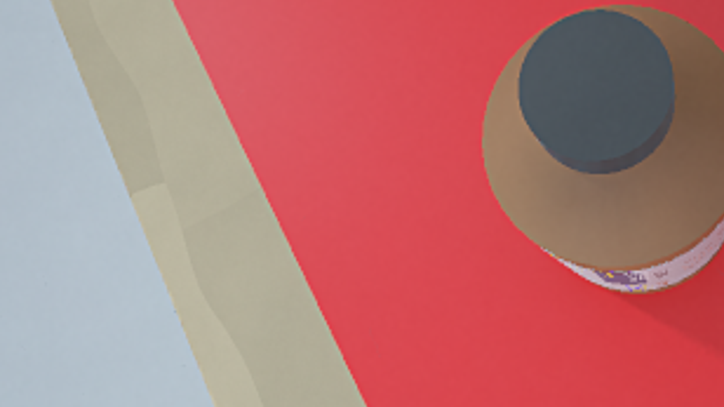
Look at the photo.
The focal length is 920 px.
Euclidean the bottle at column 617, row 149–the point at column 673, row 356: 13.6 centimeters
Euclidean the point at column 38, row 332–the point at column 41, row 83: 30.0 centimeters
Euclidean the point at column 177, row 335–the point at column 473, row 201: 80.5 centimeters
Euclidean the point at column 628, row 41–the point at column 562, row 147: 2.4 centimeters
